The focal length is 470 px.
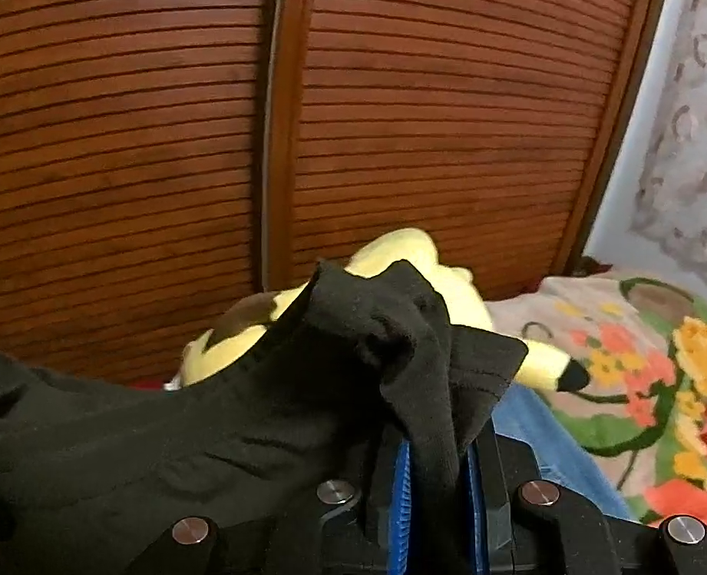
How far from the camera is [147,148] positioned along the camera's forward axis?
0.660 meters

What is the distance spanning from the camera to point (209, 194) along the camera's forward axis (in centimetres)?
74.7

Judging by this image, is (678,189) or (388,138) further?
(678,189)

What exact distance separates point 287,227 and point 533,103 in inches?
22.16

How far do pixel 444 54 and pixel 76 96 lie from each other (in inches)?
23.13

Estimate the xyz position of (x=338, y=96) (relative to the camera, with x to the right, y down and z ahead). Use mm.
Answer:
(-29, -295, 745)

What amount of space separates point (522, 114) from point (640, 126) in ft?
3.041

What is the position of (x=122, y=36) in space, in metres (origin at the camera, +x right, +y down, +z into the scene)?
(-0.318, -0.326, 0.559)

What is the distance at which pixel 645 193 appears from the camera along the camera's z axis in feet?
5.143

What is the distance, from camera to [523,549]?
7.0cm

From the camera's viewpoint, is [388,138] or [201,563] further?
[388,138]

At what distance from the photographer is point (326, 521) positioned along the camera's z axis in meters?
0.077

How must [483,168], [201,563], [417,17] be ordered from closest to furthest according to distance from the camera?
1. [201,563]
2. [417,17]
3. [483,168]

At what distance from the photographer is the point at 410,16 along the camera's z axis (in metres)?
0.718

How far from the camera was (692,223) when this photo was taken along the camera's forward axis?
4.614 ft

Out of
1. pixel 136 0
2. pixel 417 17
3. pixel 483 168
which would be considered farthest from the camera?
pixel 483 168

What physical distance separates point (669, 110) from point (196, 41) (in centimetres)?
154.5

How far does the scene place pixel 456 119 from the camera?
0.875m

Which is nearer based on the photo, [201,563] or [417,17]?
[201,563]

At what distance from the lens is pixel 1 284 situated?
2.076ft

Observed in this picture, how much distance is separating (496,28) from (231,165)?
20.60 inches

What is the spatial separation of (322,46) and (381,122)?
174mm

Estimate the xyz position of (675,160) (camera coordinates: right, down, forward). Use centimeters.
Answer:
(108.2, -44.7, 142.7)
